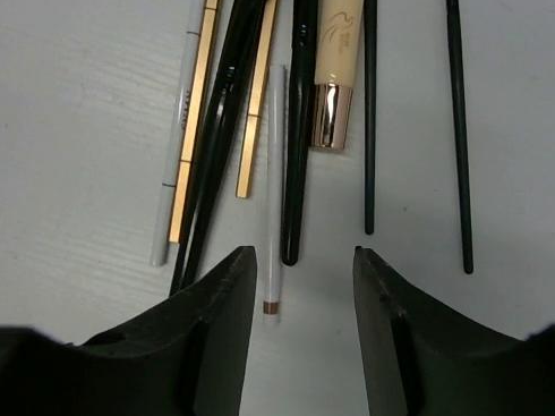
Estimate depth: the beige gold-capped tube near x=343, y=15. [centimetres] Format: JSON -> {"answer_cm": 19.6}
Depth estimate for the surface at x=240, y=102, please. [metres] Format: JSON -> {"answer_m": 0.215}
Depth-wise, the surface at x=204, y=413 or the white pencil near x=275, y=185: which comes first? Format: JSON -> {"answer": "surface at x=204, y=413"}
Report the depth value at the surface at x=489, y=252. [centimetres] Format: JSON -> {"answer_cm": 21.3}
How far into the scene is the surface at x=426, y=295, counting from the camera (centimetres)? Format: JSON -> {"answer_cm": 9.8}
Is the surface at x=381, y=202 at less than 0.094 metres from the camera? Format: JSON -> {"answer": false}
